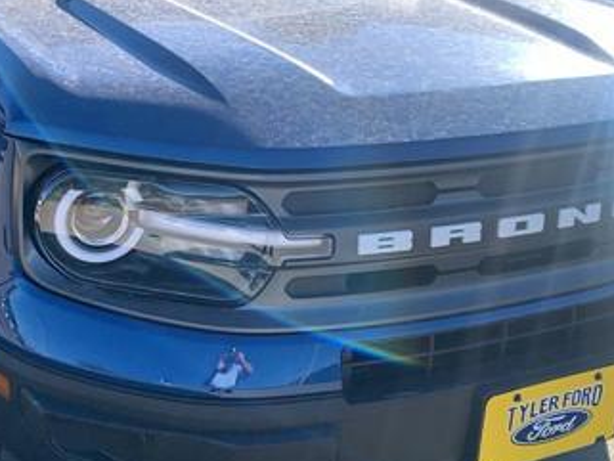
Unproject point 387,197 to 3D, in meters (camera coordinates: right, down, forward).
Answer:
(0.15, -0.06, 2.12)

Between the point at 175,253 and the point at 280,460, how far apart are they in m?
0.44

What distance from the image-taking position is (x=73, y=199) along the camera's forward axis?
2111mm

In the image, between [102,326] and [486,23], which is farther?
[486,23]

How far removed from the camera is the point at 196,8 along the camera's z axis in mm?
2776

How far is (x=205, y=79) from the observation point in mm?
2232

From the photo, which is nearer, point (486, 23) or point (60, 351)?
point (60, 351)

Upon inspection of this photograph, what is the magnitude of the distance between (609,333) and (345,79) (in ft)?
2.60

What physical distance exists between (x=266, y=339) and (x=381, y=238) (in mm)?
296

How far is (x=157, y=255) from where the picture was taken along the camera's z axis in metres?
2.10

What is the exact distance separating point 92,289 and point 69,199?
0.18 m

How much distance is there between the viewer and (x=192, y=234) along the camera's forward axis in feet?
6.77

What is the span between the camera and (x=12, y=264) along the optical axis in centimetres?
216

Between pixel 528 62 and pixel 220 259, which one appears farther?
pixel 528 62

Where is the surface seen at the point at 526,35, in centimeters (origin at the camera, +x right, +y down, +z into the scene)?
(54, -48, 270)

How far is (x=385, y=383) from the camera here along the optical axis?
2.15 metres

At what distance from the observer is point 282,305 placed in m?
2.10

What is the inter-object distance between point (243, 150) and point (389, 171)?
0.29 metres

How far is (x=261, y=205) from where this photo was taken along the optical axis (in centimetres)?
206

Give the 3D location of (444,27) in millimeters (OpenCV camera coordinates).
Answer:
(344, -508, 2723)

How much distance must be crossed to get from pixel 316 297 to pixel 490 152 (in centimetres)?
45
